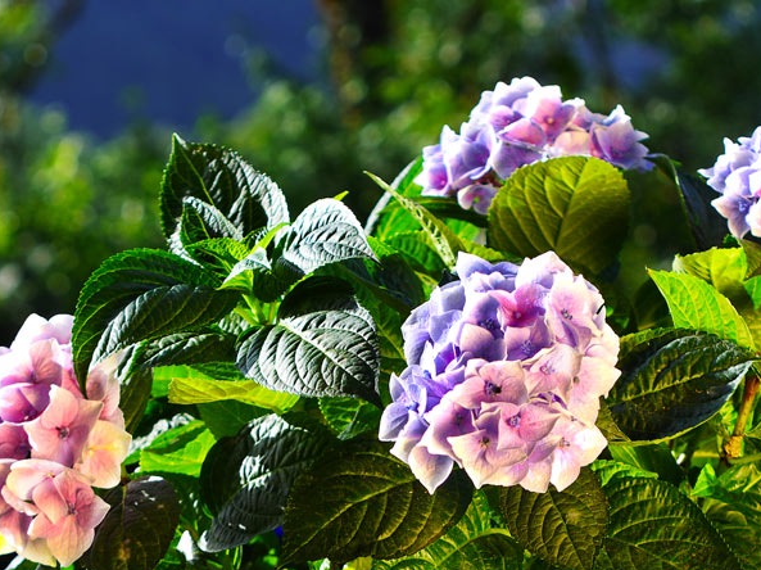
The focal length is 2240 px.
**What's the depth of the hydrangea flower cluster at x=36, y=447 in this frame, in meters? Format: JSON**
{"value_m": 1.21}

